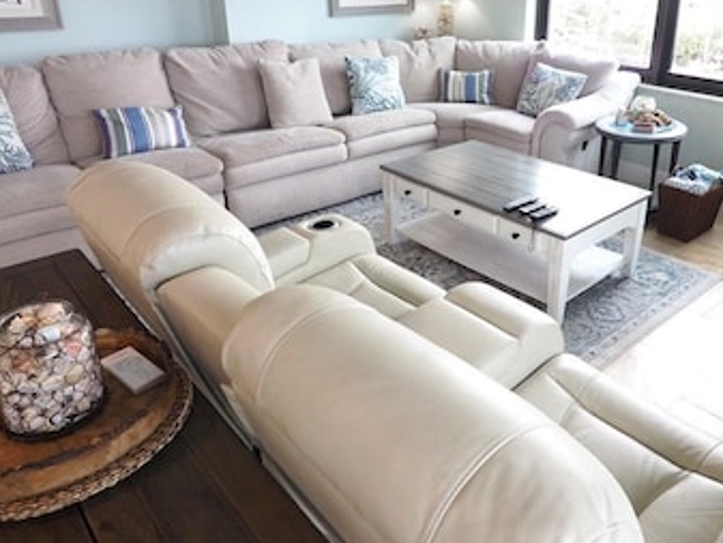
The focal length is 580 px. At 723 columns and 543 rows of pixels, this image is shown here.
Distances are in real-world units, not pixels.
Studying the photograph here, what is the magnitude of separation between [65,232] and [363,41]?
7.41ft

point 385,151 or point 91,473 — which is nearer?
point 91,473

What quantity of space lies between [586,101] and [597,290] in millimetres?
1372

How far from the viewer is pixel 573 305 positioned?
2.51 meters

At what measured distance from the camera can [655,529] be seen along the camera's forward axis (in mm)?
1081

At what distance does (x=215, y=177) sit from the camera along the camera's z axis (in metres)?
3.16

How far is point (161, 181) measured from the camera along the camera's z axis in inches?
50.9

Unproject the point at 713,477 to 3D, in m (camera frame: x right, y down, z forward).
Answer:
(0.73, 0.42, 1.16)

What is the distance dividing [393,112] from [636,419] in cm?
286

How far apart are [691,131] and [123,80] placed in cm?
348

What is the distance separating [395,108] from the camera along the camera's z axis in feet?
12.6

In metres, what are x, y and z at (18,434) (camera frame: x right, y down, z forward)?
(-0.48, 0.22, 0.98)

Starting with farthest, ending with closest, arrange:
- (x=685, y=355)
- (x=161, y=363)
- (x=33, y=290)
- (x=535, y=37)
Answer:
(x=535, y=37)
(x=685, y=355)
(x=33, y=290)
(x=161, y=363)

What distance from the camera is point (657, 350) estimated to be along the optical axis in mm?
2222

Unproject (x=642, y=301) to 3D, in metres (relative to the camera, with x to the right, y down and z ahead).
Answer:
(1.29, 0.14, 2.49)

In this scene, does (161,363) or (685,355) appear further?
(685,355)

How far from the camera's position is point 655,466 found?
1.21m

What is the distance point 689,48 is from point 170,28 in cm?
344

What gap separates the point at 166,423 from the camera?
3.20 ft

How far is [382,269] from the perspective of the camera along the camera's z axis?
2.00 m

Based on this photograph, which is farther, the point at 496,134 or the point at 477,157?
the point at 496,134

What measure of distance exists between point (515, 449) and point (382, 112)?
11.4 ft

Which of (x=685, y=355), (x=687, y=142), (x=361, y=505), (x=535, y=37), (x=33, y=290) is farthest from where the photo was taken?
(x=535, y=37)
